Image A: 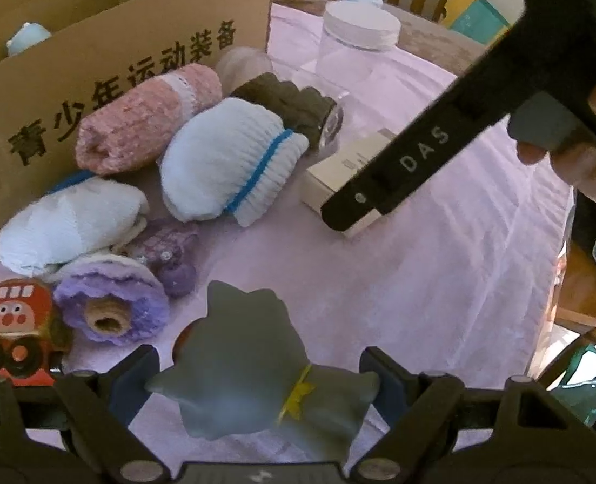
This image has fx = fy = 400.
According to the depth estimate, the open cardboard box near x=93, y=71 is 187 millimetres from the camera.
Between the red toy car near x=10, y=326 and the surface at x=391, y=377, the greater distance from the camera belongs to the red toy car near x=10, y=326.
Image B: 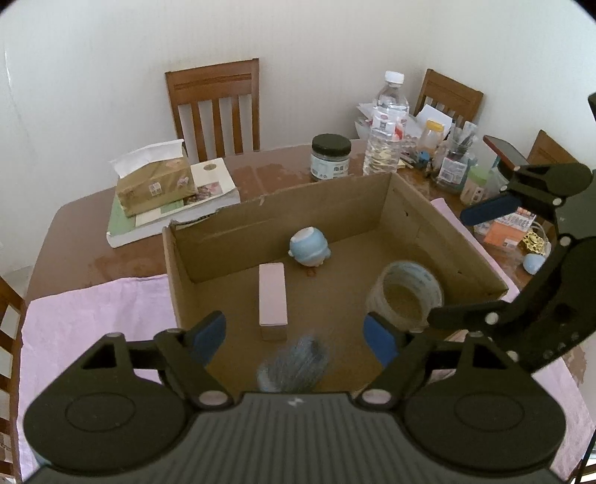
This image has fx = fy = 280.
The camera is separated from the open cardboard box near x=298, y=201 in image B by 322 millimetres.
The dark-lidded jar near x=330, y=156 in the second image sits 458 millimetres from the camera.
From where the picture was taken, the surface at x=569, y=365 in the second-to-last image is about 713 millimetres away.
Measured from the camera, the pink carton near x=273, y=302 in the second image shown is 285 millimetres away.
